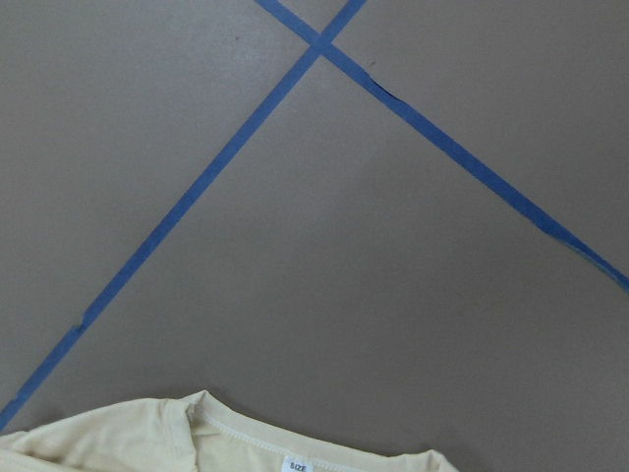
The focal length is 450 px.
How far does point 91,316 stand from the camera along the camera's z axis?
0.33 meters

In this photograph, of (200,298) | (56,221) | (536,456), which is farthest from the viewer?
(56,221)

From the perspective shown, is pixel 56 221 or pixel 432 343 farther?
pixel 56 221

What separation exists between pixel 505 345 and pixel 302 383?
129 mm

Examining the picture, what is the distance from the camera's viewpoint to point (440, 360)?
0.924ft

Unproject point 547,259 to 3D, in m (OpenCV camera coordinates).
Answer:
(0.141, 0.015, 0.275)

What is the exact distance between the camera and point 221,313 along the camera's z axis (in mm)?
310

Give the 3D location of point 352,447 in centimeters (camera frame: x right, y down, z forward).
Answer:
(2.3, 13.5, 28.7)

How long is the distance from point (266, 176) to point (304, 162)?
0.03m

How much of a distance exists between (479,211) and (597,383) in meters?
0.12

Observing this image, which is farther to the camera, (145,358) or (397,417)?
(145,358)

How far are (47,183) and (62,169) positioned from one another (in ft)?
0.05

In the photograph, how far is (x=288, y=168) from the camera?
310 millimetres

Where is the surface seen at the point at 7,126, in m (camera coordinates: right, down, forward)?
(-0.242, -0.085, 0.355)

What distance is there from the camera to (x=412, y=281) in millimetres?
289

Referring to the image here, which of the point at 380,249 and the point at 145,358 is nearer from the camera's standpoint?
the point at 380,249

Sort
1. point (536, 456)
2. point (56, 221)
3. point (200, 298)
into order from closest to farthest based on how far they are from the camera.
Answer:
point (536, 456) < point (200, 298) < point (56, 221)

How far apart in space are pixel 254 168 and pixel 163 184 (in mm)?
68

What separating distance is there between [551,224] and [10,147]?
1.291 ft

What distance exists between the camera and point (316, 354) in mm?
296

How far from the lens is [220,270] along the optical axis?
31.3 cm

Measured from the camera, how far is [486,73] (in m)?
0.29

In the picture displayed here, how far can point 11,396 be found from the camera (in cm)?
33.2
